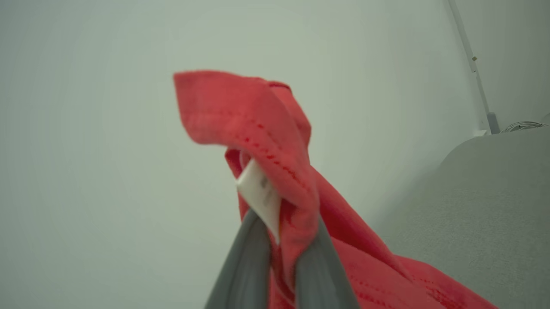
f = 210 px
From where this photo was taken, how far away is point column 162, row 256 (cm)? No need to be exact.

41 cm

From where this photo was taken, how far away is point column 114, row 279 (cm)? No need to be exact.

38 cm

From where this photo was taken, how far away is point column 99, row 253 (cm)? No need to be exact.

37 cm

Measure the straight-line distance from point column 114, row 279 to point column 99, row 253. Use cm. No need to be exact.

6 cm

